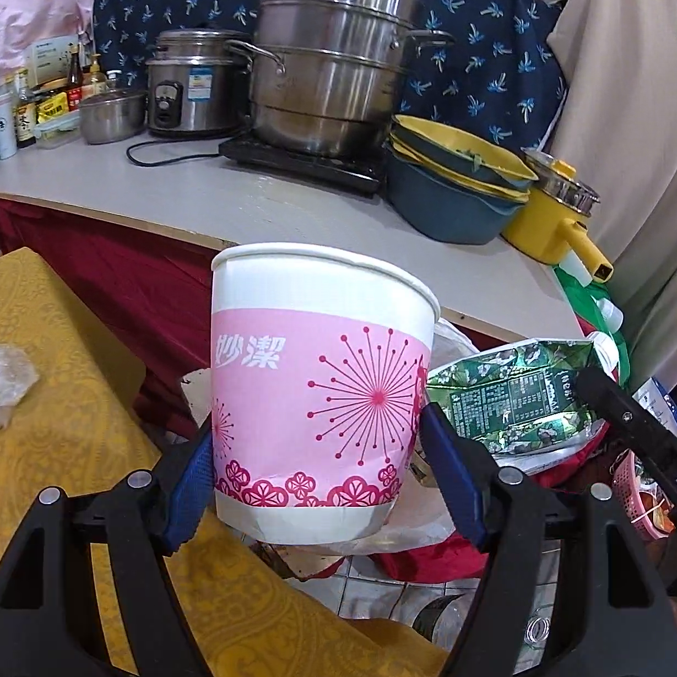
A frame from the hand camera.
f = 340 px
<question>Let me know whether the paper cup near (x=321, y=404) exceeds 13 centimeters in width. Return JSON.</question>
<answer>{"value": false}</answer>
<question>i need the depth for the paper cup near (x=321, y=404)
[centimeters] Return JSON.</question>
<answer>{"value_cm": 8.9}</answer>
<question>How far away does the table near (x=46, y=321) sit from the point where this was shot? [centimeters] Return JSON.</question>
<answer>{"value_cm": 26.9}</answer>
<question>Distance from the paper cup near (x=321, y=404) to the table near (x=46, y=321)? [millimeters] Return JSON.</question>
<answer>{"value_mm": 342}</answer>
